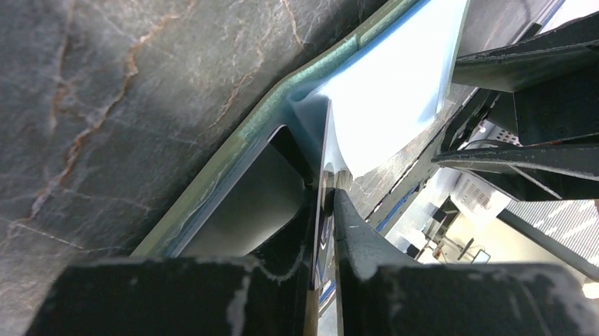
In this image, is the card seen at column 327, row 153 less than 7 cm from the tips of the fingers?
Yes
